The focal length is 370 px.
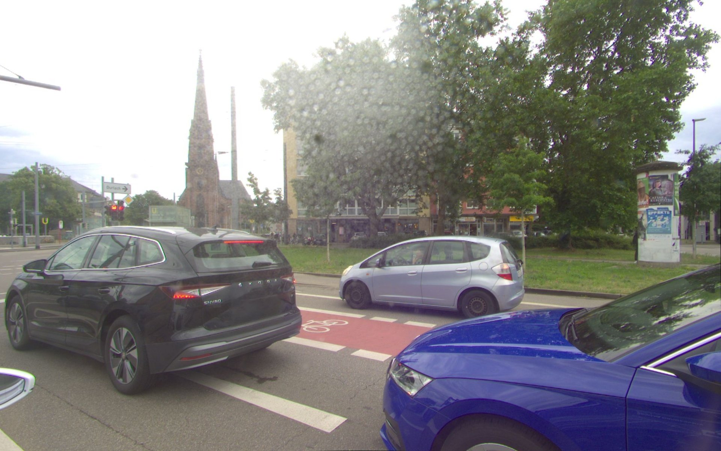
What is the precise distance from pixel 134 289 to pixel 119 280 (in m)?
0.17

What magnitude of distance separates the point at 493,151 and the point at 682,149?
975cm

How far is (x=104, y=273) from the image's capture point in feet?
12.6

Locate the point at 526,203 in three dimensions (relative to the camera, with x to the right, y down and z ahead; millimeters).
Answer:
(5955, -1003, 13242)

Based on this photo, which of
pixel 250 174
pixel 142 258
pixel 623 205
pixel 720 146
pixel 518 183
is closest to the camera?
pixel 142 258

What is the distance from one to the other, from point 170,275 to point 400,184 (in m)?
24.3

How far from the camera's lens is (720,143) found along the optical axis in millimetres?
18848

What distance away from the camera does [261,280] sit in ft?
12.7

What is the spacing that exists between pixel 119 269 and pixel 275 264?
5.27ft

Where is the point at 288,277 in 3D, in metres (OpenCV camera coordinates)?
(-0.84, 0.50, 4.29)

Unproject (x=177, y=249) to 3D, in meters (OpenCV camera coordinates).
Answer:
(-1.77, 0.16, 3.55)

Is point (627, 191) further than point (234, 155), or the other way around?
point (627, 191)

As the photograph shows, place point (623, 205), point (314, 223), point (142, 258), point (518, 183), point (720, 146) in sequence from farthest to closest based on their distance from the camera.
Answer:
point (314, 223), point (623, 205), point (720, 146), point (518, 183), point (142, 258)

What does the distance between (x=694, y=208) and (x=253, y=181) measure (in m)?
27.5

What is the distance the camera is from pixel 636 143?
19063 mm

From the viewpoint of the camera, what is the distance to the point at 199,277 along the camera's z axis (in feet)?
11.2

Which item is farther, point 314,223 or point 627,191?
point 314,223

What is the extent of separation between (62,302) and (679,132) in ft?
101

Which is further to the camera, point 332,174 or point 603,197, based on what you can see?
point 603,197

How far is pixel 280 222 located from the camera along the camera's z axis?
3755 cm

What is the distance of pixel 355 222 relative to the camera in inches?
2014

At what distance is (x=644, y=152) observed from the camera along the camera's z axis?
22840 mm

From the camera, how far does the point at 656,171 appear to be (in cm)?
1490
